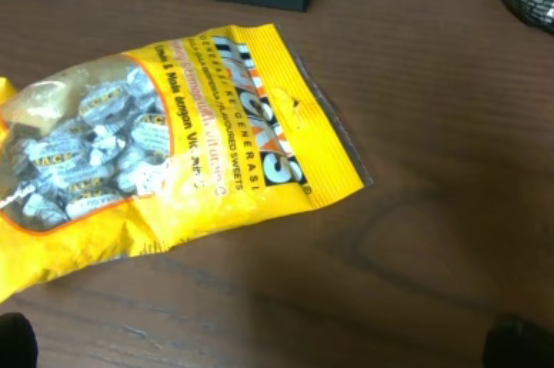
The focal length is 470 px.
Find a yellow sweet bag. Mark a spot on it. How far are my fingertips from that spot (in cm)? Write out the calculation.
Where the fingertips would meet: pixel (256, 350), depth: about 9.5 cm
Yellow sweet bag: pixel (173, 144), depth: about 18.8 cm
Ahead = object depth - fingertip depth = 18.8 - 9.5 = 9.3 cm
Right of the fingertips: about -3.4 cm
Down from the fingertips: about -4.9 cm
Straight-line distance = sqrt(ahead^2 + right^2 + down^2) = sqrt(9.3^2 + (-3.4)^2 + (-4.9)^2) = 11.0 cm
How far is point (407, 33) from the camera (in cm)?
24.7
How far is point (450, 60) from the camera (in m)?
0.24
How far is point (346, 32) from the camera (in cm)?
24.9
